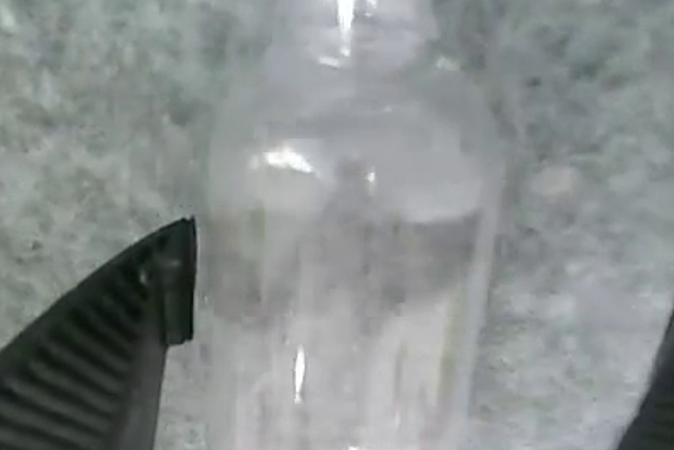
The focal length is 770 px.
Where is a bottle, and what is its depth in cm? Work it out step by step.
Pixel: (349, 219)
Endpoints: (202, 219), (492, 249)
Size in the image = sqrt((492 - 202)^2 + (249 - 219)^2) = 292 px
Actual size ≈ 5.1 cm
Distance = focal length * actual size / size in the image = 770 * 5.1 / 292 = 13.4 cm
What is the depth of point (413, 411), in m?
0.140
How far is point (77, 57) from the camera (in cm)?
12.5
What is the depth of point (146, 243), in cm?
11.9
